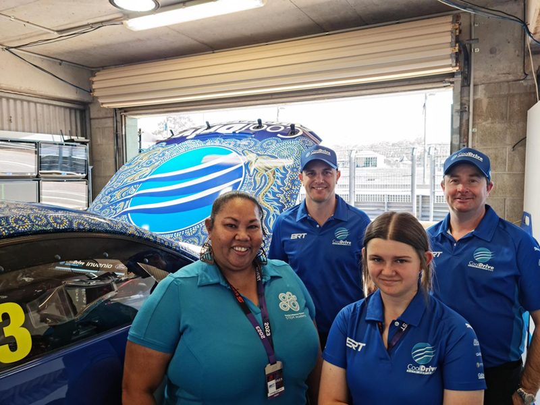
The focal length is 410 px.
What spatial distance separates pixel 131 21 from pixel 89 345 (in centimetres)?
380

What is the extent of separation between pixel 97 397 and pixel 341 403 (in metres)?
0.79

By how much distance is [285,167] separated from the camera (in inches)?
137

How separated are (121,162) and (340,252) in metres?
5.37

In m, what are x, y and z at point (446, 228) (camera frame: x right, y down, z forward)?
(0.76, 0.11, 1.76)

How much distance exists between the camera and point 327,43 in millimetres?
4559

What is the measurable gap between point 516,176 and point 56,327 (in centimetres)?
410

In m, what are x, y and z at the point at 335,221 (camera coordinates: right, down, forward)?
(0.34, 0.10, 2.13)

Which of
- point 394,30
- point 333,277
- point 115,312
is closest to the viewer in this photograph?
point 115,312

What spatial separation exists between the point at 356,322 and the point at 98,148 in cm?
639

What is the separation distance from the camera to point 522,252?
158cm

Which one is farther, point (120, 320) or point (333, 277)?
point (333, 277)

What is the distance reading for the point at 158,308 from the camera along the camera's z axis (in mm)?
1292

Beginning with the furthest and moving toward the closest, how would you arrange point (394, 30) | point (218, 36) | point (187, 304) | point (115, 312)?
1. point (218, 36)
2. point (394, 30)
3. point (115, 312)
4. point (187, 304)

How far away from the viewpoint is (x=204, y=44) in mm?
5336

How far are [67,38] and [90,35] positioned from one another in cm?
32

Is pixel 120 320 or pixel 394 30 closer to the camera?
pixel 120 320

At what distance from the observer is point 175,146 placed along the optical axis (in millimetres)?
4293

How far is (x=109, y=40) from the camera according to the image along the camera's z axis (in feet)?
17.0

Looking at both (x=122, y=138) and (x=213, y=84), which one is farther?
(x=122, y=138)

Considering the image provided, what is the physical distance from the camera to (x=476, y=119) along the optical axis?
4.13 m

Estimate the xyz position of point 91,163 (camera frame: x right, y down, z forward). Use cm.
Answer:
(-295, -64, 678)

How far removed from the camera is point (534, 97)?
3877 mm
